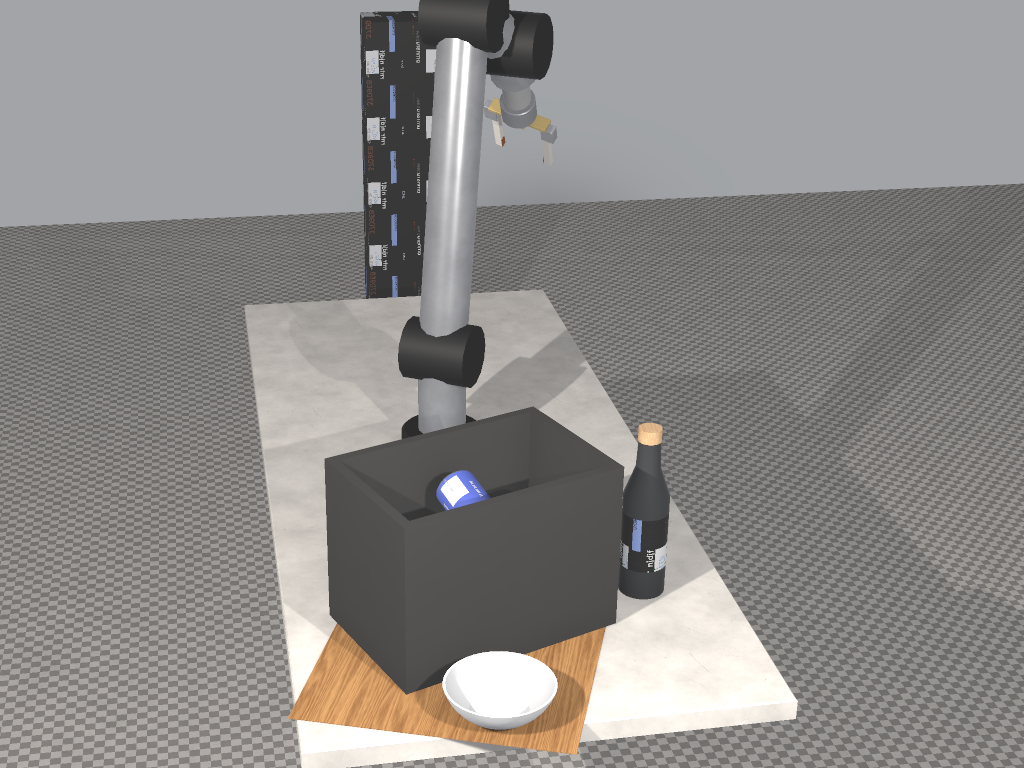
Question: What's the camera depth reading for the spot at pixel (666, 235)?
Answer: 6.25 m

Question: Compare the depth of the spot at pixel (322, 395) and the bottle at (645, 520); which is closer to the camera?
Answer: The bottle at (645, 520)

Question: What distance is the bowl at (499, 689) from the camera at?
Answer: 1.83 m

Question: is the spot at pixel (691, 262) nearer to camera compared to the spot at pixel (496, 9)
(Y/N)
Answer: N

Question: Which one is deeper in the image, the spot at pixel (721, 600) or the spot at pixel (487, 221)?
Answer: The spot at pixel (487, 221)

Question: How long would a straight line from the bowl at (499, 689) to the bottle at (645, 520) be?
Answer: 0.30 m

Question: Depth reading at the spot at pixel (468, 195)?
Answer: 2.28 m

